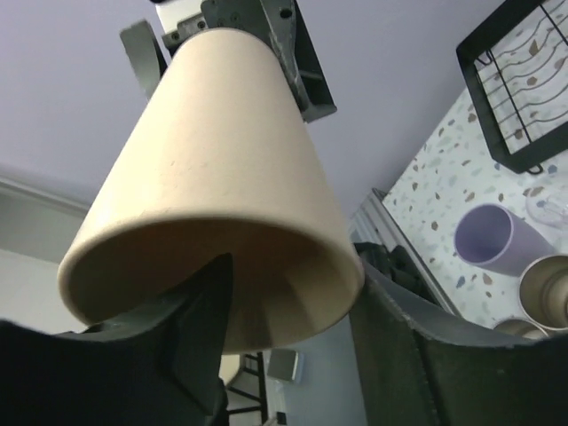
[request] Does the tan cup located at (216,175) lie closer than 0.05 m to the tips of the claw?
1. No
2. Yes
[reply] 1
